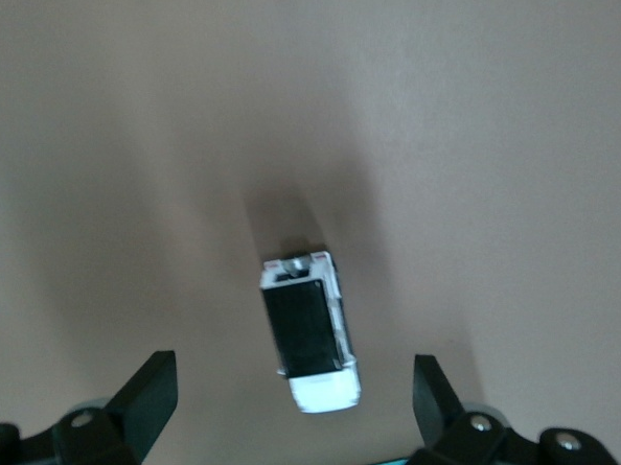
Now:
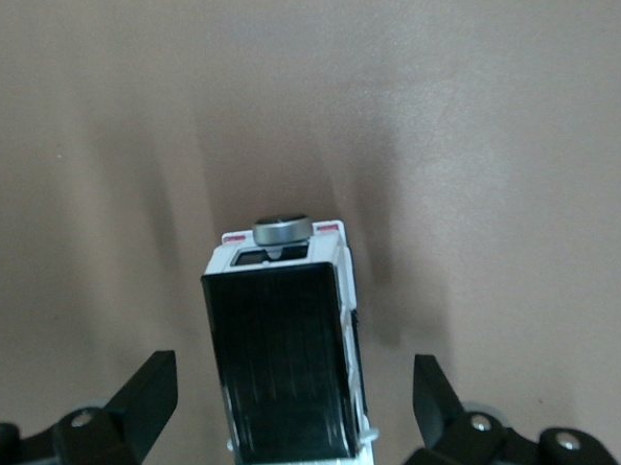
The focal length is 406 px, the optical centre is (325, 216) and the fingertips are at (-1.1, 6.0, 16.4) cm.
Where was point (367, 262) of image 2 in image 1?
[344, 253]
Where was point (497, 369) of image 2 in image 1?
[425, 320]
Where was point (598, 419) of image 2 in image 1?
[486, 347]
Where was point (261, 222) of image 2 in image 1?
[285, 255]
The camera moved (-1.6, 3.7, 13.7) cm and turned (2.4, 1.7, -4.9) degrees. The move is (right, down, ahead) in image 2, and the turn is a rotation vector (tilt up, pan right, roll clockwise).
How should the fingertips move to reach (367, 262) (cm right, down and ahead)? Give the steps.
Match in image 1: (344, 253)
Lens distortion: small
Without the rotation = (344, 253) rotated by (-2.4, -1.7, 4.9) degrees = (328, 271)
Parallax in x = 328 − 367 = -39 px
Pixels from centre = 328 − 325 = 3 px
Depth = (focal length × move right − pixels from centre × move ahead) ÷ parallax = (406 × (-1.6) − 3 × 13.7) ÷ (-39) = (-649.6 − 41.1) ÷ (-39) = -690.7 ÷ (-39) = 17.7 cm
Right of the camera = (x − centre x) × depth ÷ focal length = (367 − 325) × 17.7 ÷ 406 = 1.8 cm
Down from the camera = (y − centre y) × depth ÷ focal length = (262 − 216) × 17.7 ÷ 406 = 2.0 cm
Offset = (right, down, depth) − fingertips = (1.8, 2.0, 17.7) − (-1.1, 6.0, 16.4) = (2.9, -4.0, 1.3) cm
Is that point where the fingertips would close? no
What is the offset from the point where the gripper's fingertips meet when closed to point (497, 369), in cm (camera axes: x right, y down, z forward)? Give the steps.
Match in image 1: (425, 320)
Lens distortion: small
Without the rotation = (425, 320) rotated by (-2.4, -1.7, 4.9) degrees = (403, 345)
Parallax in x = 403 − 497 = -94 px
Pixels from centre = 403 − 325 = 78 px
Depth = (focal length × move right − pixels from centre × move ahead) ÷ parallax = (406 × (-1.6) − 78 × 13.7) ÷ (-94) = (-649.6 − 1068.6) ÷ (-94) = -1718.2 ÷ (-94) = 18.3 cm
Right of the camera = (x − centre x) × depth ÷ focal length = (497 − 325) × 18.3 ÷ 406 = 7.8 cm
Down from the camera = (y − centre y) × depth ÷ focal length = (369 − 216) × 18.3 ÷ 406 = 6.9 cm
Offset = (right, down, depth) − fingertips = (7.8, 6.9, 18.3) − (-1.1, 6.0, 16.4) = (8.9, 0.9, 1.9) cm
Is that point where the fingertips would close? no
